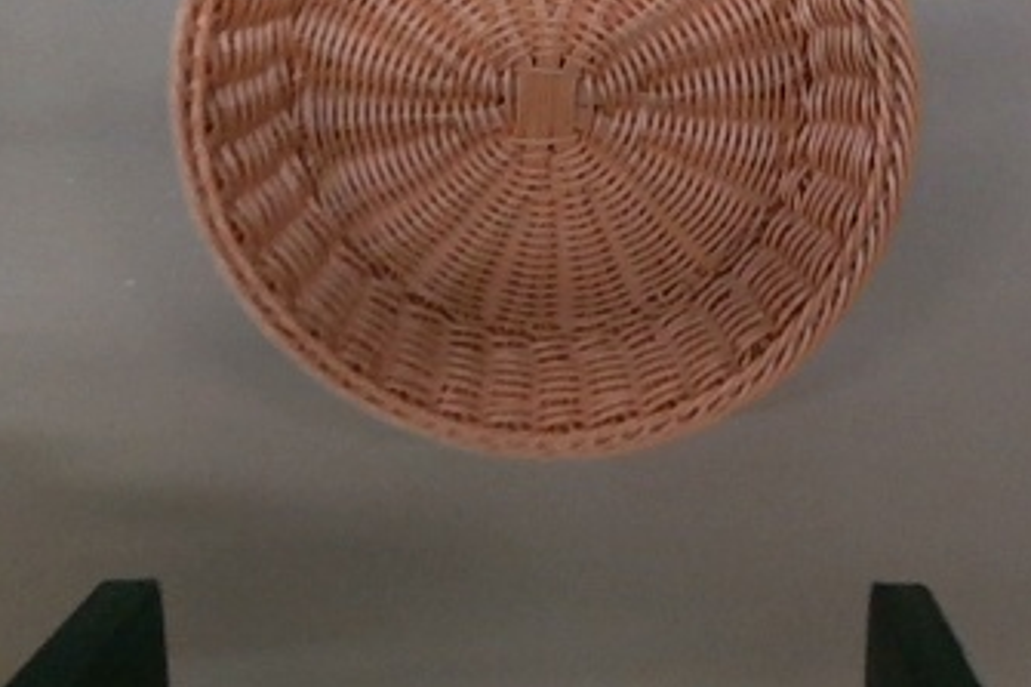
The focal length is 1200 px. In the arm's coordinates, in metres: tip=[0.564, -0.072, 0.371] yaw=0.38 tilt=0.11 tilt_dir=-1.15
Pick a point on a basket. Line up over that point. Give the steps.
Basket: pixel (549, 93)
Spot straight below the gripper: (575, 114)
Gap right in the picture ≈ -0.011 m
Gap up in the picture ≈ 0.009 m
Picture right, in the arm's axes = (cos(yaw), sin(yaw)) = (cos(0.38), sin(0.38)) = (0.929, 0.371)
Picture up, in the arm's axes = (-sin(yaw), cos(yaw)) = (-0.371, 0.929)
Move = gap right · picture right + gap up · picture up = -0.011 · (0.929, 0.371) + 0.009 · (-0.371, 0.929) = (-0.014, 0.004) m
Target = tip + move = (0.564, -0.072) + (-0.014, 0.004) = (0.550, -0.068) m
Distance to move = √((-0.014)² + 0.004²) = 0.015 m
Lined up to begin with (within 0.02 m)? 0.015 < 0.02, so yes
